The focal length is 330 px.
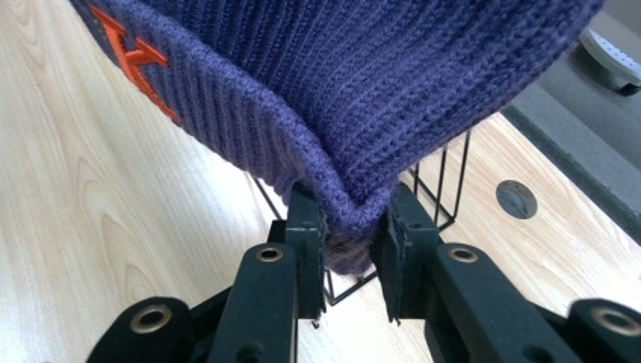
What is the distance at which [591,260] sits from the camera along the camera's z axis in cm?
34.5

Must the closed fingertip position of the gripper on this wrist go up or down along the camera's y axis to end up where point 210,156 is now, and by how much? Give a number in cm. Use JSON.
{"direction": "up", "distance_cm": 3.5}

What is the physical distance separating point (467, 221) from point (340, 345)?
0.605 ft

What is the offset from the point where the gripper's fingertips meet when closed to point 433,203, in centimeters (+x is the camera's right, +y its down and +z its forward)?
(11.4, 1.5, 24.0)

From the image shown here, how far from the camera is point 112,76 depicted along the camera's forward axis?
38.0cm

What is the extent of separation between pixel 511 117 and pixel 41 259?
4.629 feet

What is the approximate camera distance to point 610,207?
3.598ft

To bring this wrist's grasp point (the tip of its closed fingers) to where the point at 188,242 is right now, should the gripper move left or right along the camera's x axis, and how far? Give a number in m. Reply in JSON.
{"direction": "left", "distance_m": 0.129}

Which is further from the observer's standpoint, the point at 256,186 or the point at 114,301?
the point at 256,186

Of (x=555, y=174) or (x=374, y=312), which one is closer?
(x=374, y=312)

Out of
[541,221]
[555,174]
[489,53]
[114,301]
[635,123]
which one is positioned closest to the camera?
[489,53]

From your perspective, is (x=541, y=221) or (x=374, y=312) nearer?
(x=374, y=312)

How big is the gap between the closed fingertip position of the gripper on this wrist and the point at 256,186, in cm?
23.6

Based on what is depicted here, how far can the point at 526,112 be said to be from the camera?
127.0cm

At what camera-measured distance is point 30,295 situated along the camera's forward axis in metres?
0.263

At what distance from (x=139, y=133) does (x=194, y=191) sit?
94 mm

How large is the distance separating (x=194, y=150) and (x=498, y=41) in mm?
332

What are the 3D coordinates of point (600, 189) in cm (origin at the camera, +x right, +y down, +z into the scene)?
(97.8, 2.6, 112.9)

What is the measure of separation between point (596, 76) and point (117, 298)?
1.893 meters

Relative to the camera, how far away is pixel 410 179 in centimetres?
36.4

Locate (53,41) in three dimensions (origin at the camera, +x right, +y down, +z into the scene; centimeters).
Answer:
(-32.1, -17.0, 39.4)

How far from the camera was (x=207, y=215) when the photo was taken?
316mm

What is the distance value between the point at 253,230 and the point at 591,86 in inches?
66.89

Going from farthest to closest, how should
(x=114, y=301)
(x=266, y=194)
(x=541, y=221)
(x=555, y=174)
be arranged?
(x=555, y=174) > (x=541, y=221) > (x=266, y=194) > (x=114, y=301)

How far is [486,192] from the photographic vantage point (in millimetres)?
369

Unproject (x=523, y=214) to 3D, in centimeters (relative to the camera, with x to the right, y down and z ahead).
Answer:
(22.9, 3.6, 36.4)

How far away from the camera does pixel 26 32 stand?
39.6 centimetres
